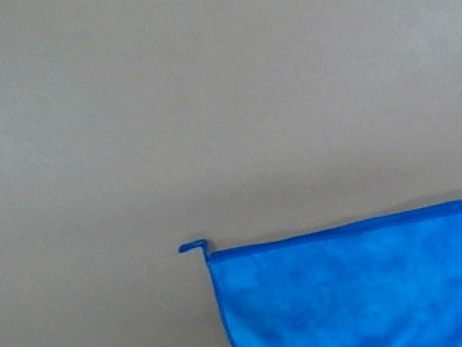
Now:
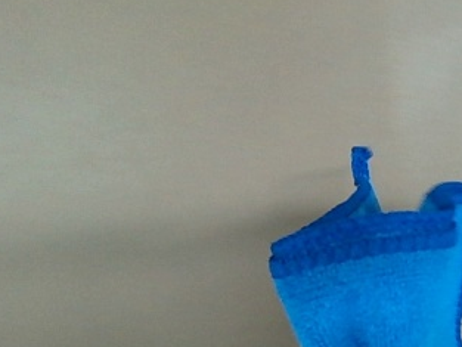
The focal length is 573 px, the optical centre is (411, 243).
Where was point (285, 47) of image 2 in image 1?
[93, 73]
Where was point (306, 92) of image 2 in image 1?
[115, 107]
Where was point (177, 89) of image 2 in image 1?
[14, 111]
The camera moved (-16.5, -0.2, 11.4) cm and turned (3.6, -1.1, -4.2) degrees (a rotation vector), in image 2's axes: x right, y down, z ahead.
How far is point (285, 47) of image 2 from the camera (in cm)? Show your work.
Same point in image 1: (93, 73)
Lens distortion: small
Corrected for the turn = (93, 73) rotated by (-3.6, 1.1, 4.2) degrees = (124, 91)
Shift in x = 124 - 285 = -161 px
Pixels from centre = 124 - 411 = -287 px
Depth = (focal length × move right - pixels from centre × move ahead) / shift = (573 × (-16.5) - (-287) × 11.4) / (-161) = (-9454.5 - (-3271.8)) / (-161) = -6182.7 / (-161) = 38.4 cm
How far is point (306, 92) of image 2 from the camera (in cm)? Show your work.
Same point in image 1: (115, 107)
Lens distortion: small
Corrected for the turn = (115, 107) rotated by (-3.6, 1.1, 4.2) degrees = (142, 125)
Shift in x = 142 - 306 = -164 px
Pixels from centre = 142 - 411 = -269 px
Depth = (focal length × move right - pixels from centre × move ahead) / shift = (573 × (-16.5) - (-269) × 11.4) / (-164) = (-9454.5 - (-3066.6)) / (-164) = -6387.9 / (-164) = 39.0 cm
